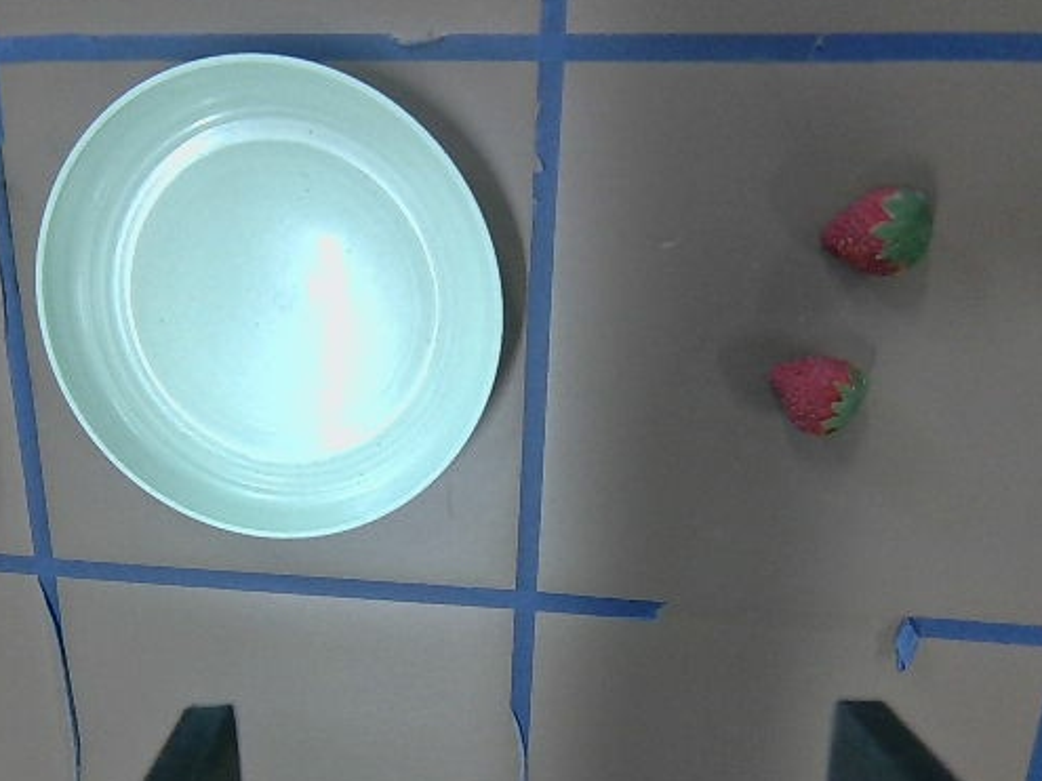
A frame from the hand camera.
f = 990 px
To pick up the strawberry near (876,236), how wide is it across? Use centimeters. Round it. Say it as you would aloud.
four centimetres
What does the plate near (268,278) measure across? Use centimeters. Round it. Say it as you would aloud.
nineteen centimetres
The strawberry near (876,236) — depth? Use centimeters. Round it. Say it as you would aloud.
thirty-six centimetres
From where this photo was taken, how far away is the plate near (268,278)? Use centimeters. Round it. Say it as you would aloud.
forty-one centimetres
